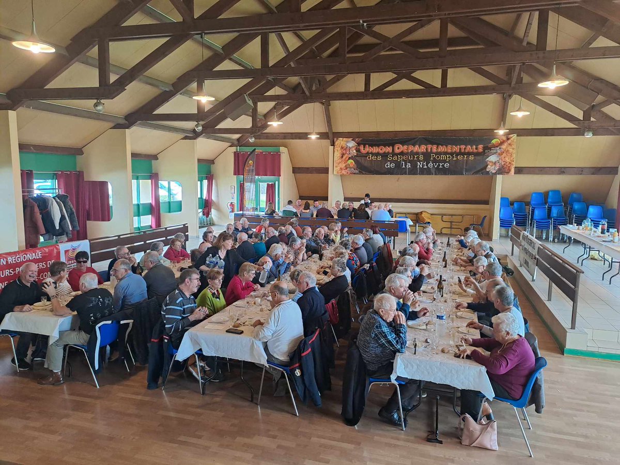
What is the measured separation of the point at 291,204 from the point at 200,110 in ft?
16.4

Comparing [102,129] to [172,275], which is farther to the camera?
[102,129]

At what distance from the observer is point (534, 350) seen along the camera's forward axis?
3834mm

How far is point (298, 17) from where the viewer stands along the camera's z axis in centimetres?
639

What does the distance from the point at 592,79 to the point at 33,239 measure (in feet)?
41.9

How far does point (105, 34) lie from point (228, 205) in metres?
10.7

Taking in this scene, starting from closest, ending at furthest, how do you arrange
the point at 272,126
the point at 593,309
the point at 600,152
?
the point at 593,309, the point at 600,152, the point at 272,126

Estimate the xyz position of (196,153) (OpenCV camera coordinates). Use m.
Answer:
(-3.81, -2.64, 14.62)

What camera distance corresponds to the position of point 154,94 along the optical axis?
419 inches

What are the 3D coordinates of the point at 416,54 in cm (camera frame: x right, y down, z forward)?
(218, -363, 889)

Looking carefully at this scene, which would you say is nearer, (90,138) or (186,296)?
(186,296)

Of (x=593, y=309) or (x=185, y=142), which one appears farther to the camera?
(x=185, y=142)

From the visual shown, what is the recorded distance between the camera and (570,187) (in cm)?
1449

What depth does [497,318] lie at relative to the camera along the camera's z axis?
11.7ft

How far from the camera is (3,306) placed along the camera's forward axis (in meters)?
4.72

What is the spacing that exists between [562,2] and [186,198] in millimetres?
11874

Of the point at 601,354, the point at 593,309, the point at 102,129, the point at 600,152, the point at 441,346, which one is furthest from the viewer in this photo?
the point at 600,152

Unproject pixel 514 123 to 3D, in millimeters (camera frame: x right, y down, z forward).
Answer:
(6243, -3323, 13312)

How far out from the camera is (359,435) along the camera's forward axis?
12.5ft

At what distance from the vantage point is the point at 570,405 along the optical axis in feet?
14.2

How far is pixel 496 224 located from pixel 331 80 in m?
7.01

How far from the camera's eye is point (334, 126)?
15062mm

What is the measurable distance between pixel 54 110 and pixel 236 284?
6.56 m
